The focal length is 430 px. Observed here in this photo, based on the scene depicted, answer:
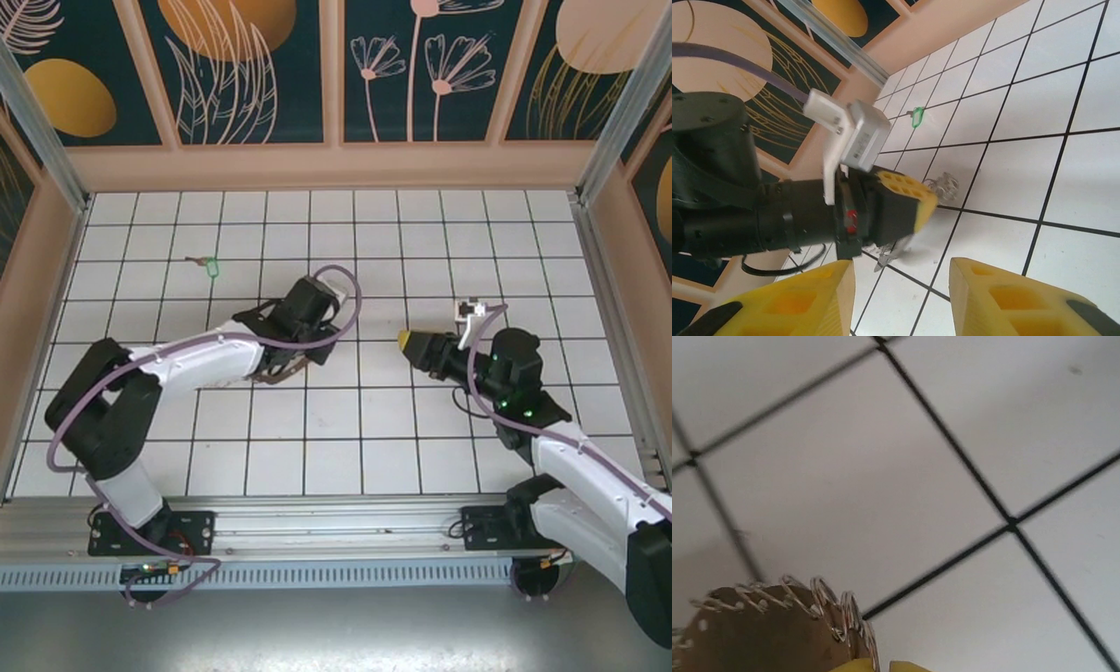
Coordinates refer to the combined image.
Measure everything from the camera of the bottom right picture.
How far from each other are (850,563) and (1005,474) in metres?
0.074

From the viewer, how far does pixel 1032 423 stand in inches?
7.39

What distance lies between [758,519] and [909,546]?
0.214ft

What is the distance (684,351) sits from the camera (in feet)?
0.667

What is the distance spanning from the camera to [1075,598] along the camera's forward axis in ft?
0.552

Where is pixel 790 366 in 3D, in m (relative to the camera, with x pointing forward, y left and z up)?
(0.199, 0.048, 0.064)

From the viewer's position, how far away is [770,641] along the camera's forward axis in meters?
0.119

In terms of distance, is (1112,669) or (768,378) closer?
(1112,669)

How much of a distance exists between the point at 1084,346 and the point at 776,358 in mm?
138

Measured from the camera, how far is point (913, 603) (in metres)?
0.169

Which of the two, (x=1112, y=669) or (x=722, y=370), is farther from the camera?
(x=722, y=370)

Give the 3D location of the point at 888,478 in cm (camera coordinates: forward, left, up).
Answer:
(18.3, 0.3, 1.1)

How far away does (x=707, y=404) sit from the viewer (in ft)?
0.641

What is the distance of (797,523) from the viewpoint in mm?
180

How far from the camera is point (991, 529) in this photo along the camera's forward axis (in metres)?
0.176

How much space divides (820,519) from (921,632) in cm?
6.2

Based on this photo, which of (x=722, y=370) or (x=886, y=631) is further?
(x=722, y=370)

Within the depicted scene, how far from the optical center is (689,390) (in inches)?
7.79

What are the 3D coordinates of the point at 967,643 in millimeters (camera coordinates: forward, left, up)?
(165, -28, -54)

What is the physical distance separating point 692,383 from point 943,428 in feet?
0.389

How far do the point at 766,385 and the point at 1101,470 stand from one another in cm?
15.0
